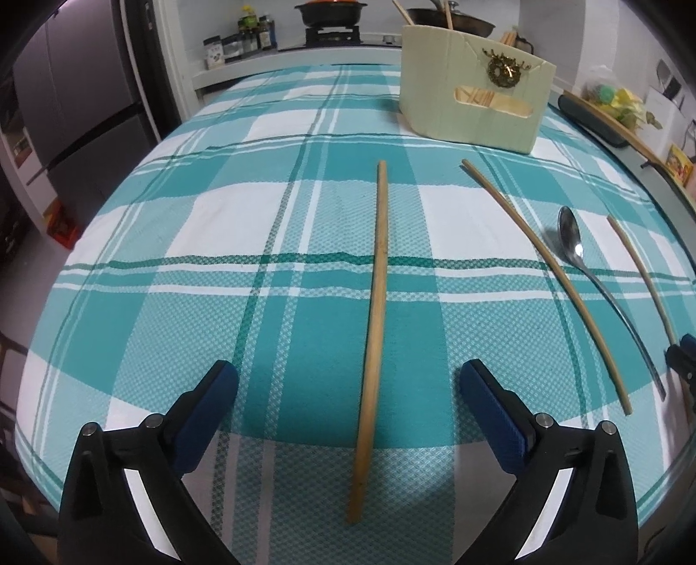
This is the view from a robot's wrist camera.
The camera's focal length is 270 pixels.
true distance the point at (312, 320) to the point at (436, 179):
14.8 centimeters
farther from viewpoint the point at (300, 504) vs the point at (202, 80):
The point at (202, 80)
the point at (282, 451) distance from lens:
9.0 centimeters
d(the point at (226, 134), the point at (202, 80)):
53.5 centimeters
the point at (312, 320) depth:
12.4 centimeters
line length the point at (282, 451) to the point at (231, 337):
5.8 centimeters
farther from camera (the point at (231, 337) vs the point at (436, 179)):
The point at (436, 179)
